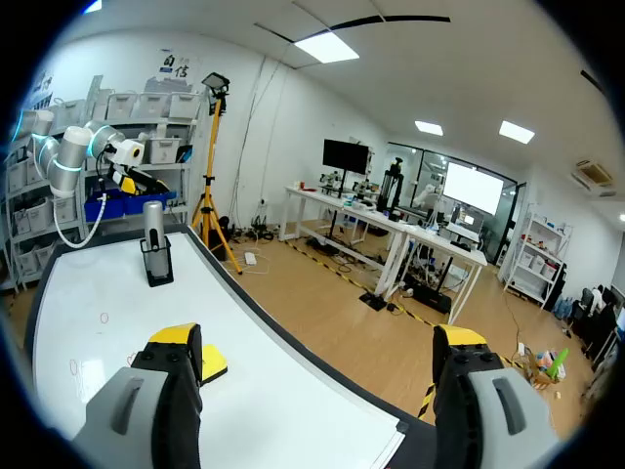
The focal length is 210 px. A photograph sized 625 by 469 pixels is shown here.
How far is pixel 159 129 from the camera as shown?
117.4cm

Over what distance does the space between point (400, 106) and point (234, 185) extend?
11.092ft

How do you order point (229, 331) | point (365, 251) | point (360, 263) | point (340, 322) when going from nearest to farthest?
point (229, 331), point (340, 322), point (360, 263), point (365, 251)

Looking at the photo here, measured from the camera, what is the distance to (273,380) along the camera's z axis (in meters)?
0.263

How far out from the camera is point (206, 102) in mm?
1716

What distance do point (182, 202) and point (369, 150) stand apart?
6.973 feet

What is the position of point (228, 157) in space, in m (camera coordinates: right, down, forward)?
(-1.146, -1.040, 2.318)

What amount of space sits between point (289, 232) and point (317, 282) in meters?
1.282

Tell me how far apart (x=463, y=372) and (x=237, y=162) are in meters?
2.851

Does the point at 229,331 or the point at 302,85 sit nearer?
the point at 229,331

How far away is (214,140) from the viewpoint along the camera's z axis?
1.498 m

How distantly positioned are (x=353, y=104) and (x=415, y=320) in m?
4.236

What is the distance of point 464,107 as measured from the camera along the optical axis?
2190 millimetres

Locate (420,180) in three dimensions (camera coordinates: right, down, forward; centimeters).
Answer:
(285.5, -163.1, 505.2)

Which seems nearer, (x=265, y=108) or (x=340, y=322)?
(x=340, y=322)

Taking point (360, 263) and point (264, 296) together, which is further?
point (360, 263)

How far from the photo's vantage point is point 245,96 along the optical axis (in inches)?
83.76

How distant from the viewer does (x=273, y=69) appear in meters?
2.218

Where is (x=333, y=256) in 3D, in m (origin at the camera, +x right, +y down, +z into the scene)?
(0.208, 0.227, 2.675)

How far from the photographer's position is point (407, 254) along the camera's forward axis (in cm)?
245.6

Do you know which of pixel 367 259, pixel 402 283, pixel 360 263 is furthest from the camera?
pixel 360 263

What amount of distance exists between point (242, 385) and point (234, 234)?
8.378 ft

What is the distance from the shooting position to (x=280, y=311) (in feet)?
4.997
